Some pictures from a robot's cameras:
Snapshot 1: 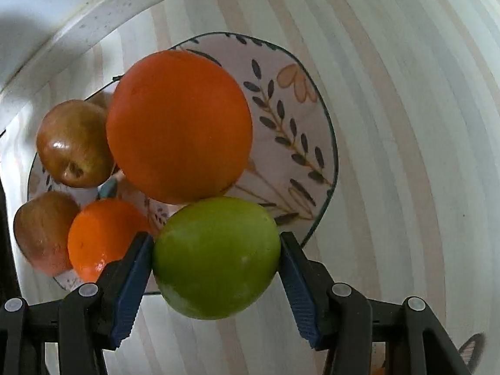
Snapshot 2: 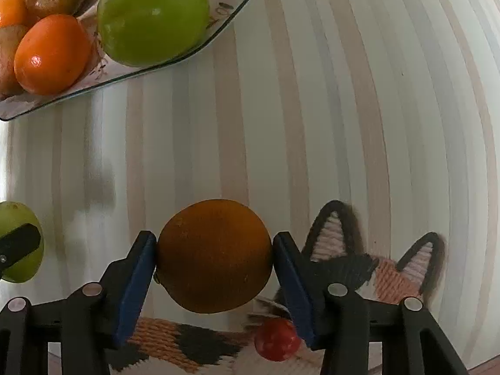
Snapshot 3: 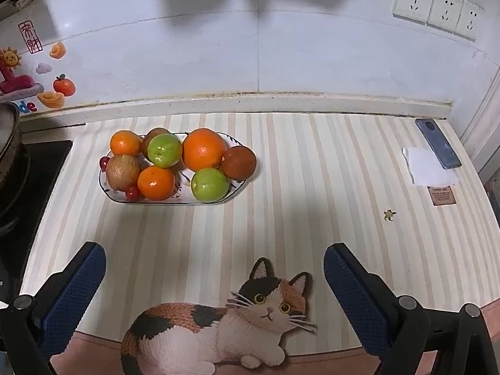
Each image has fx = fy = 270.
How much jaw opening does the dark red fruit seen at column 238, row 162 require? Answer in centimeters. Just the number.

5.2

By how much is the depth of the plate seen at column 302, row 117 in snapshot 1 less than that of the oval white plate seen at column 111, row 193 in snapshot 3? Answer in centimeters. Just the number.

31.0

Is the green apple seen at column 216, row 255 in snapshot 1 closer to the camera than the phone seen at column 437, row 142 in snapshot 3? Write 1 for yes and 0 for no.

1

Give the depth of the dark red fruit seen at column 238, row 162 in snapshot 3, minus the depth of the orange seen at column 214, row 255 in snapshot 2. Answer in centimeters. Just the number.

31.5

